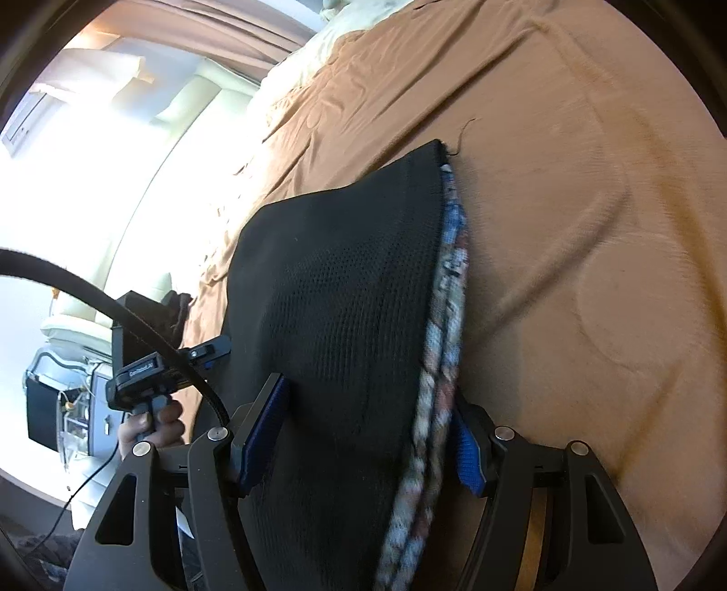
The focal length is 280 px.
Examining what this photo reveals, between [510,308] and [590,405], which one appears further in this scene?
[510,308]

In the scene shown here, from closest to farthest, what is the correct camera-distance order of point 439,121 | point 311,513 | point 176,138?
point 311,513
point 439,121
point 176,138

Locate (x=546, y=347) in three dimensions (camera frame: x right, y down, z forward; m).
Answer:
(0.067, 0.015, 0.086)

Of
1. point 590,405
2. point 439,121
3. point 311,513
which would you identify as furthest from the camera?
point 439,121

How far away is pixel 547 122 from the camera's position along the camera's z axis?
10.9cm

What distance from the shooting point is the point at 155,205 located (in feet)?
3.57

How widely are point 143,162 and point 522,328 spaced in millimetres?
1694

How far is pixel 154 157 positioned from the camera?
105.7 cm

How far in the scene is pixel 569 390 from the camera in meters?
0.07

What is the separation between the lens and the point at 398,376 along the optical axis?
0.309ft

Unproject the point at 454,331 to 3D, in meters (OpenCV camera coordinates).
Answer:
(0.033, 0.009, 0.096)

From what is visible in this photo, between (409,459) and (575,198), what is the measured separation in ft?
0.41

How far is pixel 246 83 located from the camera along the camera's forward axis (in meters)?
1.08

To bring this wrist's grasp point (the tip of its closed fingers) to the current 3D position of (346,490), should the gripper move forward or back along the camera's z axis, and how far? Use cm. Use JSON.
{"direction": "back", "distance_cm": 3.9}

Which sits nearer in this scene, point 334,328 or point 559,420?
point 559,420

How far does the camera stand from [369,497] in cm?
8.5

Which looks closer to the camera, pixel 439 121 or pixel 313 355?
pixel 313 355

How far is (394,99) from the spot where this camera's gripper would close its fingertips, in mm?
272

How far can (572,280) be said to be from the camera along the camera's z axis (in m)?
0.09

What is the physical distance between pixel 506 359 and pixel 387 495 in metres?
0.07

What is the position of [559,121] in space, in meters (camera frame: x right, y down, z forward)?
(0.111, -0.103, 0.103)

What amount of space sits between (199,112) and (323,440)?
182.0cm

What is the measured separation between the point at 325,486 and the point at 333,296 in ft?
0.26

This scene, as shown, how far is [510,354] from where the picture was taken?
3.74 inches

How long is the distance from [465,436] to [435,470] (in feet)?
0.06

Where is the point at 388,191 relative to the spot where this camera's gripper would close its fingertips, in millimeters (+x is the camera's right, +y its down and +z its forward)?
(13, -96, 11)

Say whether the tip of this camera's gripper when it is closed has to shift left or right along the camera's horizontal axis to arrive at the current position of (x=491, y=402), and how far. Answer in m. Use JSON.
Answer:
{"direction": "right", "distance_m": 0.048}
